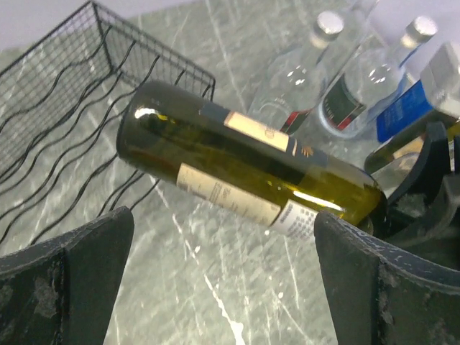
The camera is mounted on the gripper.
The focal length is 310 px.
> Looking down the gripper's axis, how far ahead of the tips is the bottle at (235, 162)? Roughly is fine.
6 cm
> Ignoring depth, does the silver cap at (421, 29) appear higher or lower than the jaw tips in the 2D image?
higher
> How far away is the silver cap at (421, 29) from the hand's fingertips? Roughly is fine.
39 cm
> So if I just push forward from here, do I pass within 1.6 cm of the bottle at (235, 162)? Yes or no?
no
